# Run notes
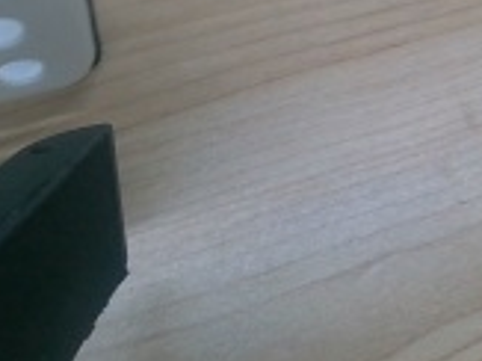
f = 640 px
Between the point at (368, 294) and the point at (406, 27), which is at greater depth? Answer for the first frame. point at (406, 27)
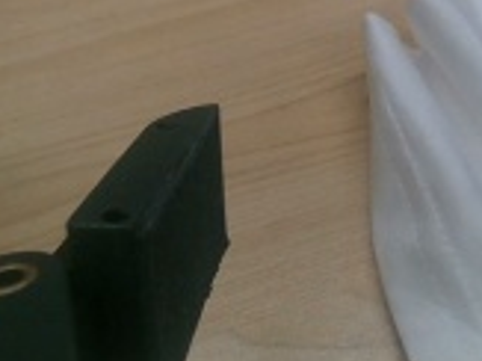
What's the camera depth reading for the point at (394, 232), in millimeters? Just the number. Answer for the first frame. 143
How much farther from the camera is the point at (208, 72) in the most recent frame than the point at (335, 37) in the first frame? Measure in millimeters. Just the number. 36
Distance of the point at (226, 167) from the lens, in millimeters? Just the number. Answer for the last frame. 180
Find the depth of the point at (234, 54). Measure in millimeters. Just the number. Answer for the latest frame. 198
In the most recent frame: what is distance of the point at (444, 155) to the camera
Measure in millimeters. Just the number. 169
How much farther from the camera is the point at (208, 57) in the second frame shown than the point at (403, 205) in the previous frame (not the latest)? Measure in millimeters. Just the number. 54
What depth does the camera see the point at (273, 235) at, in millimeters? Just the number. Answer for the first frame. 142
